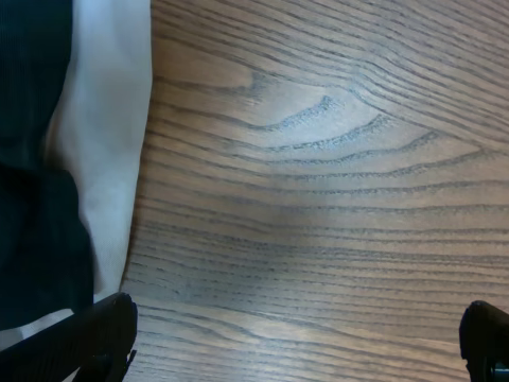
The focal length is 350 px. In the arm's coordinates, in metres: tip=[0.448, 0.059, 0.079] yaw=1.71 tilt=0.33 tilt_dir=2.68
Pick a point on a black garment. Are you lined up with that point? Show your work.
Black garment: at (25, 242)
Going straight down, the gripper lands at: (268, 226)
Error right in the picture ≈ -0.096 m
Error up in the picture ≈ 0.006 m (measured in the arm's xy plane; from this camera angle, the point appears below the landing spot)
Picture right, in the arm's axes = (cos(yaw), sin(yaw)) = (cos(1.71), sin(1.71)) = (-0.139, 0.990)
Picture up, in the arm's axes = (-sin(yaw), cos(yaw)) = (-0.990, -0.139)
Move = error right * picture right + error up * picture up = -0.096 * (-0.139, 0.990) + 0.006 * (-0.990, -0.139) = (0.007, -0.096) m
New position = tip + move = (0.448, 0.059) + (0.007, -0.096) = (0.455, -0.037) m
Length of the move = sqrt(0.007^2 + (-0.096)^2) = 0.096 m
Lined up (within 0.02 m)? 0.096 >= 0.02, so no
